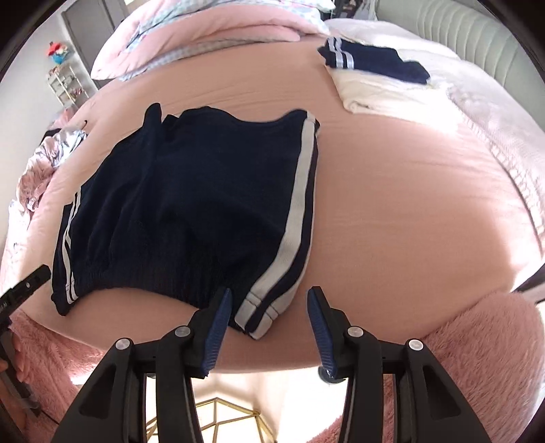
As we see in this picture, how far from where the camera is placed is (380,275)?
0.127 m

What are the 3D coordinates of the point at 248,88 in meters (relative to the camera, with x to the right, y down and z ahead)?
(-0.033, -0.222, 0.256)

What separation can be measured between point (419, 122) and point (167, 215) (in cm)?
30.1

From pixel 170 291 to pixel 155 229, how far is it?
5.5 cm

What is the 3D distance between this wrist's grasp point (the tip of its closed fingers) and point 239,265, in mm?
29

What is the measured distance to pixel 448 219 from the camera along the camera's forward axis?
0.437 ft

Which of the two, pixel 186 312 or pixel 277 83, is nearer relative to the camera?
pixel 186 312

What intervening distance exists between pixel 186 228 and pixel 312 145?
12.7cm

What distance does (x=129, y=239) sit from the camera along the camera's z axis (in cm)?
15.6

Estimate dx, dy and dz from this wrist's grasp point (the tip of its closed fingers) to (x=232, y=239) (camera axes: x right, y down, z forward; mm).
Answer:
(-27, -35, 14)

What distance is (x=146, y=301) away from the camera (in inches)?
5.57

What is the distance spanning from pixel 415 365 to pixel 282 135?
19.4cm

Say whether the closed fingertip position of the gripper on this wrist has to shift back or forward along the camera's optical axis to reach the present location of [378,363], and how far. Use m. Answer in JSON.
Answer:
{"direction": "back", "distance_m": 0.077}

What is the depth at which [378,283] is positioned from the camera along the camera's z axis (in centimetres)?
12.5

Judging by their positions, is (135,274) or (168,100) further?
(168,100)

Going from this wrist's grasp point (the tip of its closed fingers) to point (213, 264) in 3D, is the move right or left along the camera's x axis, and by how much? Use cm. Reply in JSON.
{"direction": "left", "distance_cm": 4.1}

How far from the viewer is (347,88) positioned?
21.0 cm

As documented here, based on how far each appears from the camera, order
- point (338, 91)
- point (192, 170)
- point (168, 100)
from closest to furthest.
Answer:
point (192, 170), point (338, 91), point (168, 100)

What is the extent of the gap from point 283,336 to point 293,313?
0.054 feet

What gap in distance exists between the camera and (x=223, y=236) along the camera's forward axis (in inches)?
5.74

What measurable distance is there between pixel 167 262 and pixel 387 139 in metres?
0.235

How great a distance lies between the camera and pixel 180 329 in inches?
2.89

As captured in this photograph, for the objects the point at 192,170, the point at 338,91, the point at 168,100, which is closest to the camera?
the point at 192,170

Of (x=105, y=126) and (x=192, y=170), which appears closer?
(x=192, y=170)

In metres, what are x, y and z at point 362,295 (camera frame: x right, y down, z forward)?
(0.059, 0.038, 0.123)

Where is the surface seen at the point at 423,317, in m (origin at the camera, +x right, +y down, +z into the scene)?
(0.105, 0.055, 0.109)

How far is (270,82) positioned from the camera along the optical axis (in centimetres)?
25.7
